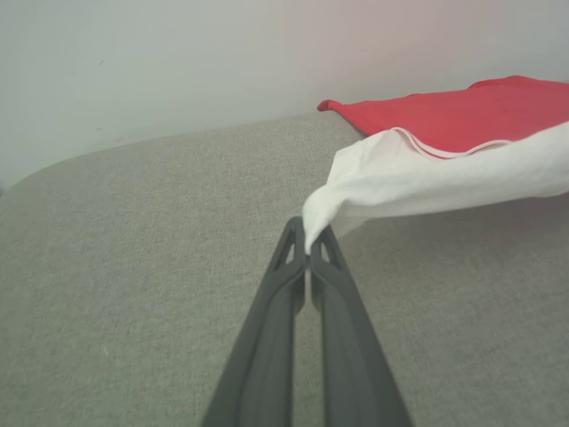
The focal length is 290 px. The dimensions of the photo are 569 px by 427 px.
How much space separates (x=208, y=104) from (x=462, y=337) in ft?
1.727

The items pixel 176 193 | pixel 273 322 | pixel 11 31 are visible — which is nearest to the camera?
pixel 273 322

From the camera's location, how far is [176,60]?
0.484m

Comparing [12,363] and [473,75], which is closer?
[12,363]

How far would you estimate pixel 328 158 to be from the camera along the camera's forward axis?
0.285 metres

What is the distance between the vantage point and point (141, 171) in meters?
0.324

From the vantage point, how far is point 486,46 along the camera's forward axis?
1.614 ft

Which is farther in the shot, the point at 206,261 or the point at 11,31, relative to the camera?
the point at 11,31

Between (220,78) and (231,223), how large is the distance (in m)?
0.364

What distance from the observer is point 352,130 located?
0.322 meters

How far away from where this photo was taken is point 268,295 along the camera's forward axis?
72 mm

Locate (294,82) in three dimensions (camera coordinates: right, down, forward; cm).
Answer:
(1.9, -23.8, 51.9)

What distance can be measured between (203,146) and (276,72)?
0.243 meters

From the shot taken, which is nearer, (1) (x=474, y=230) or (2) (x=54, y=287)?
(1) (x=474, y=230)

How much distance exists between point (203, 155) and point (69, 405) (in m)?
0.237

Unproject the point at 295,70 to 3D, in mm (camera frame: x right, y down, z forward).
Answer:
(19, -252, 504)

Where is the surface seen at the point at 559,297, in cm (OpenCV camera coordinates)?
(17.1, 5.3, 15.9)

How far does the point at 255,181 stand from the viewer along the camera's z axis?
0.911ft

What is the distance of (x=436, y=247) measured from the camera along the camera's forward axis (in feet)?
0.644

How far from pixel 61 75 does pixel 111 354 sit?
1.644 feet

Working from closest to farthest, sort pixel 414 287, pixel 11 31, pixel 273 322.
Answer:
pixel 273 322 → pixel 414 287 → pixel 11 31

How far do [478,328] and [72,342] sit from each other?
250 mm

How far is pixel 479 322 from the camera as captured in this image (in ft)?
0.524
